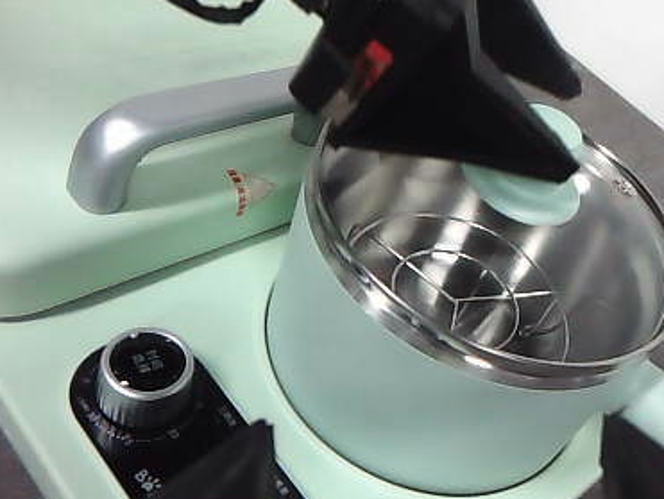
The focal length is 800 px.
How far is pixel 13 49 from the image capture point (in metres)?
0.387

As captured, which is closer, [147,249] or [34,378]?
[34,378]

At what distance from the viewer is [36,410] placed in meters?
0.308

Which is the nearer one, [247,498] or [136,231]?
[247,498]

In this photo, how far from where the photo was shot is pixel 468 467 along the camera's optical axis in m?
0.304

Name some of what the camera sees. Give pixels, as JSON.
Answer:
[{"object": "wire rack", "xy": [476, 281]}]

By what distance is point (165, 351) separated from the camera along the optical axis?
0.313 m

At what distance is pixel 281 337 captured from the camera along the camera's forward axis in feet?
1.091

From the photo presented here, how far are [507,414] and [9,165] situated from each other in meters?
0.216

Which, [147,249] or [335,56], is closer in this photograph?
[335,56]

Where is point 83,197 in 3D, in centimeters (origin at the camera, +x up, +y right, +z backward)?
(2.0, -9.5, -32.9)

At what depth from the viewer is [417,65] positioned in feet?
0.824

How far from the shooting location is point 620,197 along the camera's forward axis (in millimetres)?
336

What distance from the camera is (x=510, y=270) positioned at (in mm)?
363

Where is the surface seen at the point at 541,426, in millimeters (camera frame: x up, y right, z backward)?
(-65, 77, -290)

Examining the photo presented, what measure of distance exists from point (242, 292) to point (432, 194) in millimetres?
96

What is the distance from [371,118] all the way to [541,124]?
0.058 metres

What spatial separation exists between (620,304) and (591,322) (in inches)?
0.63
